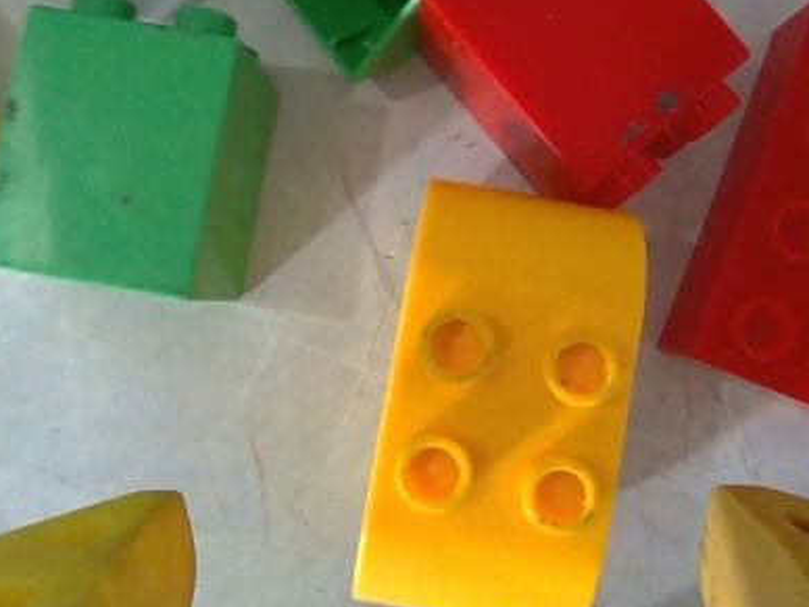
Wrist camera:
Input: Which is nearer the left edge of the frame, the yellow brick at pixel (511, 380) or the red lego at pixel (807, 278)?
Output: The yellow brick
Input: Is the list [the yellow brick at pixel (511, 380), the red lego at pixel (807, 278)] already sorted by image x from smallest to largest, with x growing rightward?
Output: Yes
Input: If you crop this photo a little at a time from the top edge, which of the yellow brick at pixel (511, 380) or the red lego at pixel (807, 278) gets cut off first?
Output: The red lego
